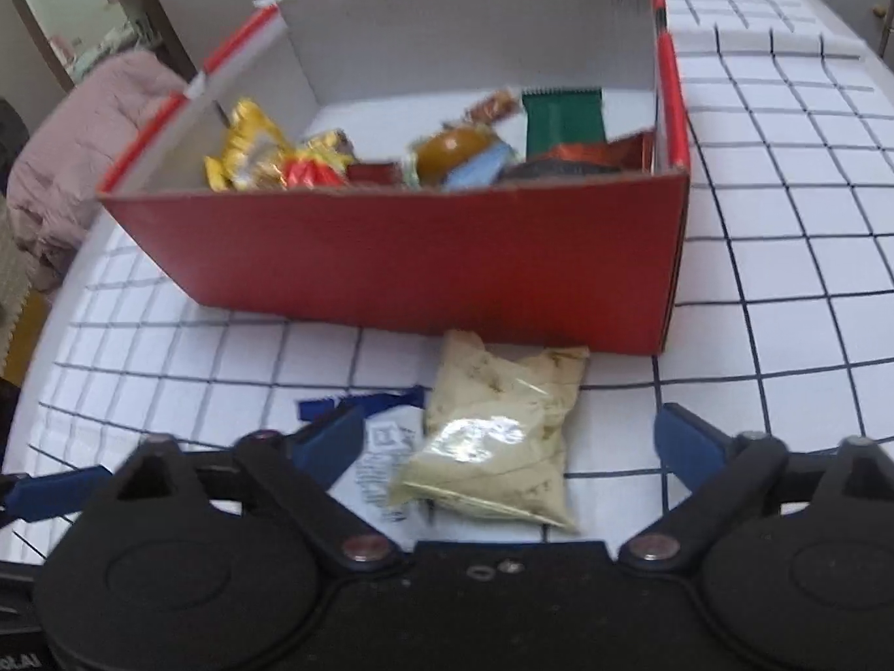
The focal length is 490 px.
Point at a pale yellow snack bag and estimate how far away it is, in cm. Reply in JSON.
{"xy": [491, 458], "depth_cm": 16.2}
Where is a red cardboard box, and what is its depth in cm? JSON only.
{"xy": [383, 56], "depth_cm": 33.0}
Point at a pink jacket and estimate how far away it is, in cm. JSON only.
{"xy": [147, 82], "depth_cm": 78.6}
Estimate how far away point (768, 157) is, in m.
0.266
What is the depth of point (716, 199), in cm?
25.5
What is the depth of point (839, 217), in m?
0.232
